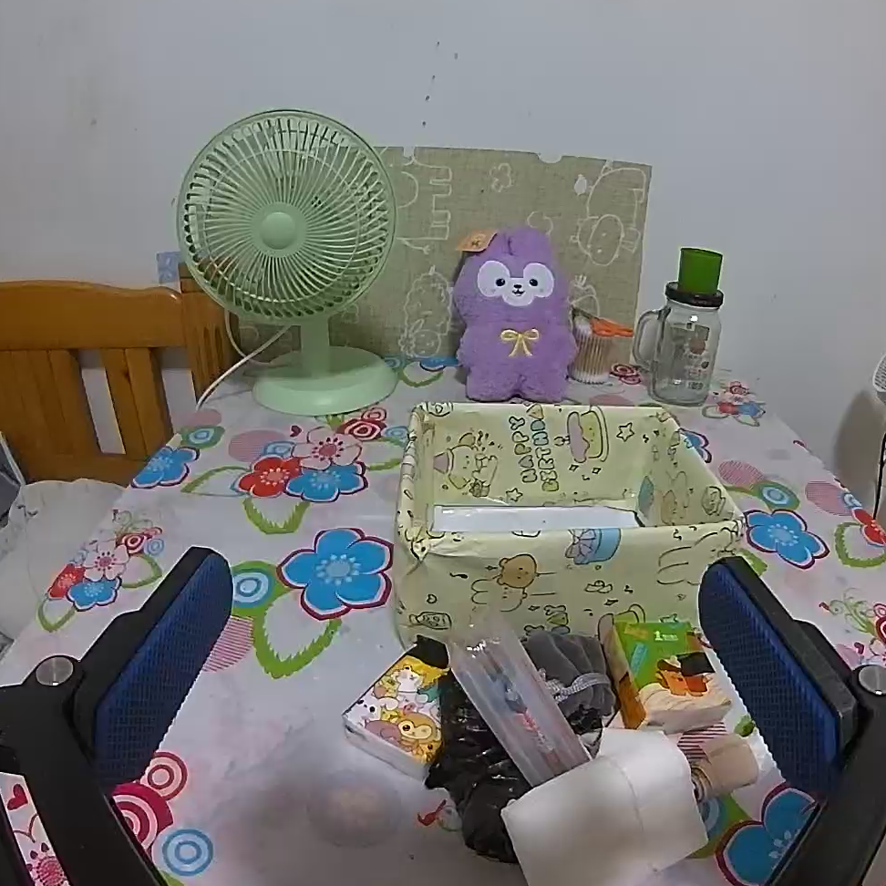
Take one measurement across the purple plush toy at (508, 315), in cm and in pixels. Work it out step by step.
Physical size ~ 12.6 cm
Opposite edges: (463, 318), (569, 312)
Apparent size = sqrt((569 - 463)**2 + (318 - 312)**2) = 106 px
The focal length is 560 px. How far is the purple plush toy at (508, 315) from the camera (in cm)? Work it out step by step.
Depth = focal length * physical size / apparent size = 560 * 12.6 / 106 = 66.6 cm
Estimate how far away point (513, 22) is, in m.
0.596
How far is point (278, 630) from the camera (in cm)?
32.4
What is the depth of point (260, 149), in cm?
45.1
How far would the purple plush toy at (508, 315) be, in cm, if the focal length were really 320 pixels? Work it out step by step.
Depth = focal length * physical size / apparent size = 320 * 12.6 / 106 = 38.0 cm
